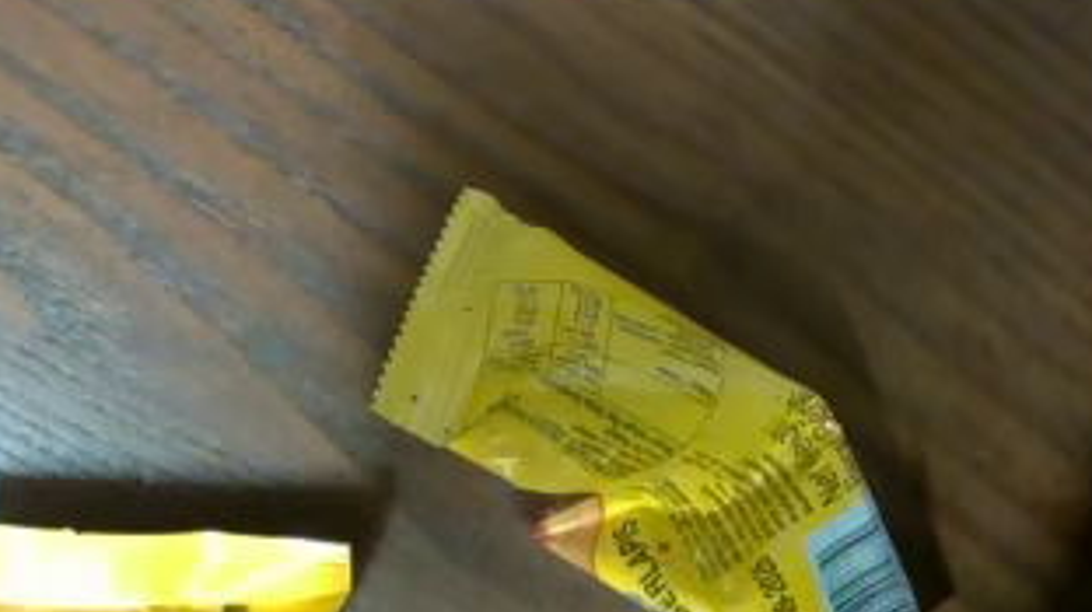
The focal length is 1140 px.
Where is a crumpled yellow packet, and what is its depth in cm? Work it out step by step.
Pixel: (659, 480)
Edge pixels: (614, 589), (778, 372)
Span in pixels = √((778 − 614)² + (589 − 372)²) = 272 px
Real span ≈ 4.3 cm
Depth = focal length × real span ÷ span in pixels = 1140 × 4.3 ÷ 272 = 18.0 cm
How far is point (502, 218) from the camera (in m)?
0.188
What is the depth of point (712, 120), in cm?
19.4
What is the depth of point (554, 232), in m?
0.193
